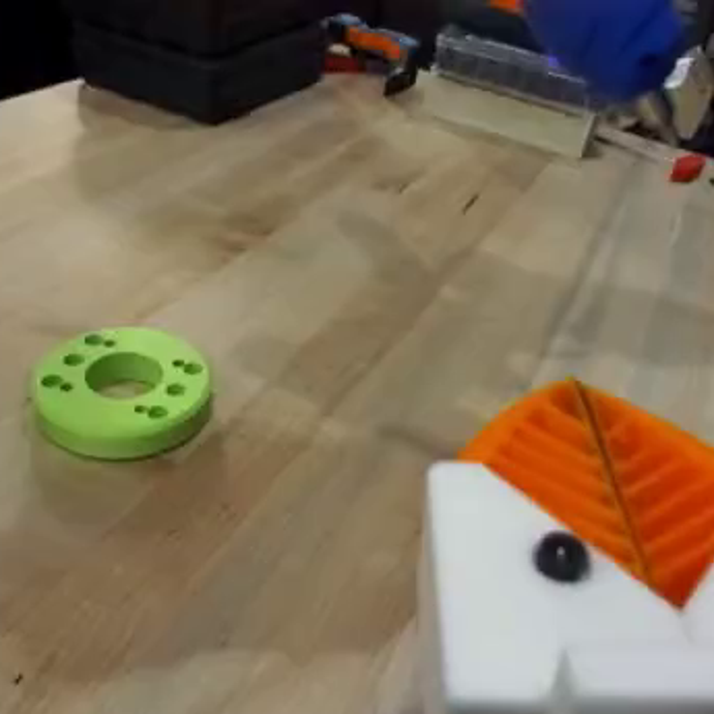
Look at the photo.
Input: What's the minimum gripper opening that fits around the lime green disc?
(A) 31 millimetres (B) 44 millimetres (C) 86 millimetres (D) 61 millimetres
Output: C
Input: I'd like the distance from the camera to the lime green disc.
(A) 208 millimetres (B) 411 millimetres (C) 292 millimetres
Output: B
